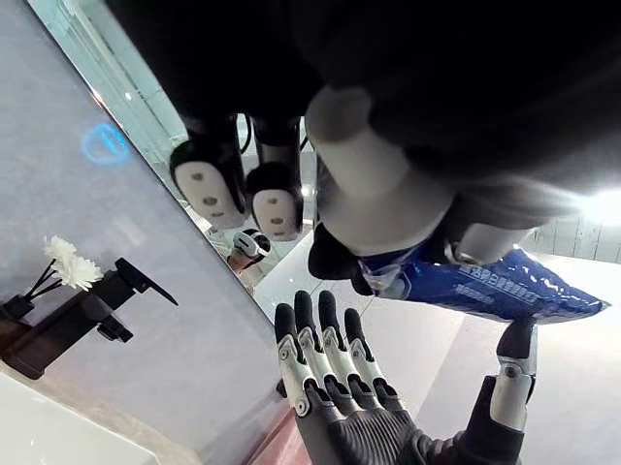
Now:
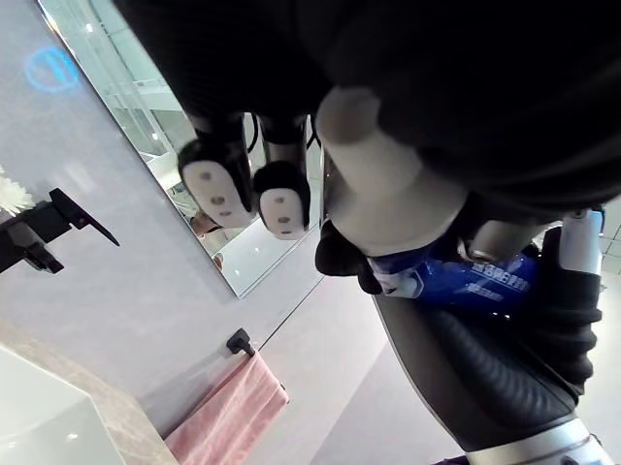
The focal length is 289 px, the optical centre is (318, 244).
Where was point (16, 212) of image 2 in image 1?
[89, 287]
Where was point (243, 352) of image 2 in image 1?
hidden
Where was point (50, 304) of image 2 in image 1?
[115, 364]
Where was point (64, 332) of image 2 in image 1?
[127, 390]
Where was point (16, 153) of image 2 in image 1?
[85, 229]
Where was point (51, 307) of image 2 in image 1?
[116, 367]
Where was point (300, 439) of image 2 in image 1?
out of view
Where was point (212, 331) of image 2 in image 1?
[260, 378]
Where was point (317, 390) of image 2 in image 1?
hidden
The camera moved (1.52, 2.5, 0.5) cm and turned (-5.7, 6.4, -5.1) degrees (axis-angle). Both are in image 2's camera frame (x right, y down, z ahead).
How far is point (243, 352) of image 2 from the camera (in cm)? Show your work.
In image 1: hidden, so can't triangulate
Depth ≈ 77.9 cm
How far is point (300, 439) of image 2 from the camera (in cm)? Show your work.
In image 1: out of view, so can't triangulate
Depth ≈ 113.1 cm
